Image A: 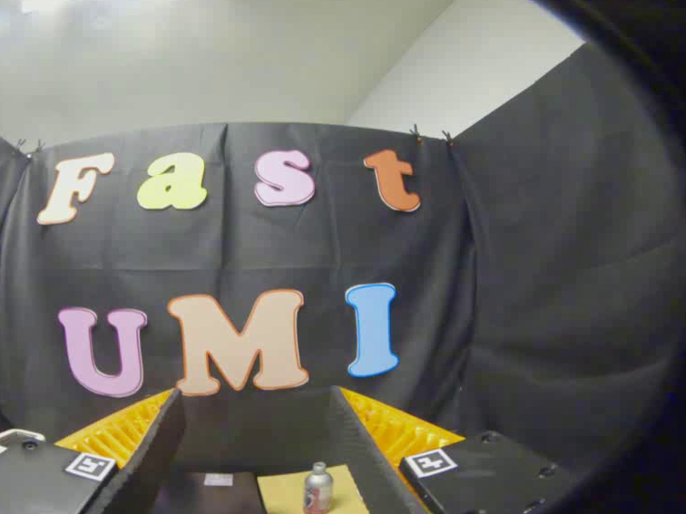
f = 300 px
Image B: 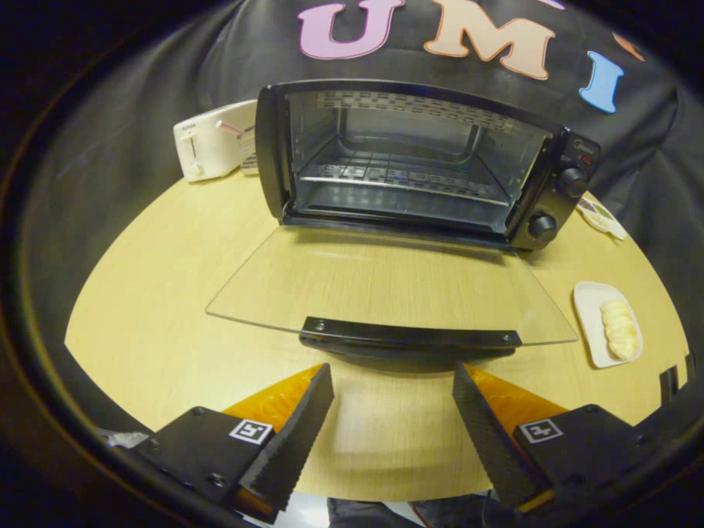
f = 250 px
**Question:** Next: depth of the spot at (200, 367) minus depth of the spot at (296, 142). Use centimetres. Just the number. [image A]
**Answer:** -38.1

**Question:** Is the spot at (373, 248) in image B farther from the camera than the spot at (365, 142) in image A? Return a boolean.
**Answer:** false

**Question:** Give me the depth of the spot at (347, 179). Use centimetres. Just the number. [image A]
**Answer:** 103.6

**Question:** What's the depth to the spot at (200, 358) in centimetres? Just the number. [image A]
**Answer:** 66.9

